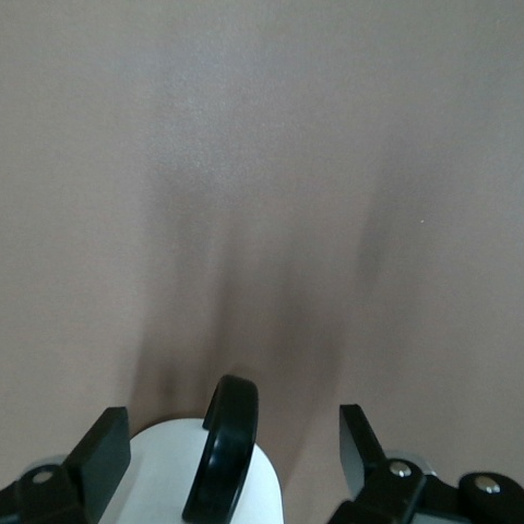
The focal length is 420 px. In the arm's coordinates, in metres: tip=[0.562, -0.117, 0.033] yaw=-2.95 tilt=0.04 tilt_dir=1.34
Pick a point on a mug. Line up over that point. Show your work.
Mug: at (200, 471)
Spot straight below the gripper: (234, 417)
Offset right in the picture ~ -0.010 m
Offset up in the picture ~ -0.006 m
Picture right, in the arm's axes = (cos(yaw), sin(yaw)) = (cos(-2.95), sin(-2.95)) = (-0.982, -0.190)
Picture up, in the arm's axes = (-sin(yaw), cos(yaw)) = (0.190, -0.982)
Move = offset right * picture right + offset up * picture up = -0.010 * (-0.982, -0.190) + (-0.006) * (0.190, -0.982) = (0.009, 0.008) m
Target = tip + move = (0.562, -0.117) + (0.009, 0.008) = (0.571, -0.109) m
Distance to move = sqrt(0.009**2 + 0.008**2) = 0.012 m
Lined up to begin with (within 0.02 m)? 0.012 < 0.02, so yes
